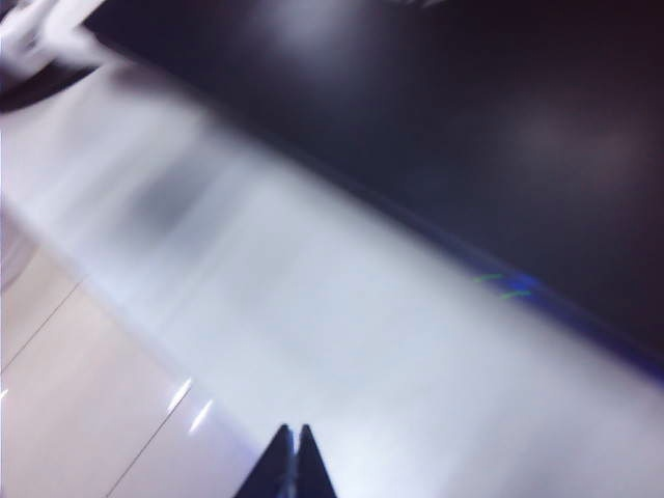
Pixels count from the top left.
foreground pick, pixel x=415, y=423 vs pixel x=155, y=28: pixel x=415, y=423
range to pixel x=417, y=245: 20.5 cm
farthest of pixel x=164, y=211 and pixel x=292, y=466: pixel x=164, y=211
pixel x=349, y=213 distance to camera: 22.6 cm
depth to pixel x=60, y=443: 101.4 cm
